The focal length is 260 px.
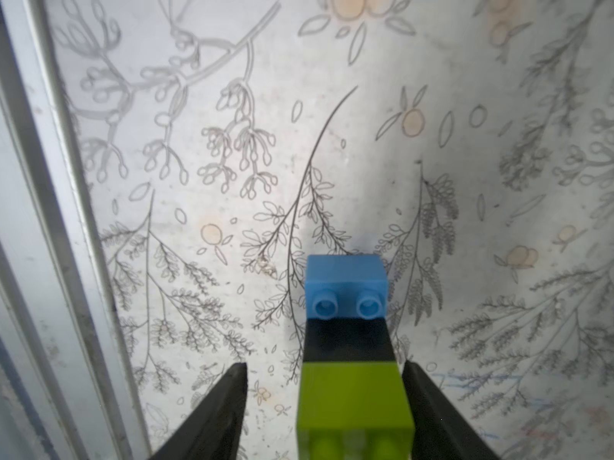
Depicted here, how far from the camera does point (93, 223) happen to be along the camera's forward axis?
4.55 inches

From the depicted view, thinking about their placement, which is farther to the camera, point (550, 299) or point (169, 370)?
point (169, 370)

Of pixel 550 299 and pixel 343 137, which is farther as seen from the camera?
pixel 550 299

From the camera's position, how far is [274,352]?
0.452ft

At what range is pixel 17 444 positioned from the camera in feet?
0.576

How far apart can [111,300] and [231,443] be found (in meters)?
0.091

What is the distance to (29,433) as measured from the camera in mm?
172

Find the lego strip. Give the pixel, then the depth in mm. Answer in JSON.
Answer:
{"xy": [348, 339], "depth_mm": 92}

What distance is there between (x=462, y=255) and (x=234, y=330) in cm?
11.4

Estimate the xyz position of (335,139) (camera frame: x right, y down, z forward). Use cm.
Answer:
(1.1, -3.1, 9.5)

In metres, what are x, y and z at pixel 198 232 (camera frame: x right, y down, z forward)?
(-0.045, 0.001, 0.114)

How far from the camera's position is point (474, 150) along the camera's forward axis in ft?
0.304

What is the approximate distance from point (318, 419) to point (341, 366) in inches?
0.64

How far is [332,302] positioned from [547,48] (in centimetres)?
10.8

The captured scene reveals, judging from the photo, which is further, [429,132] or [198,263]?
[198,263]

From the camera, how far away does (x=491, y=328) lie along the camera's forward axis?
123 millimetres

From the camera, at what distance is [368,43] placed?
8.3 centimetres

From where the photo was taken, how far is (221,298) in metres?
0.126
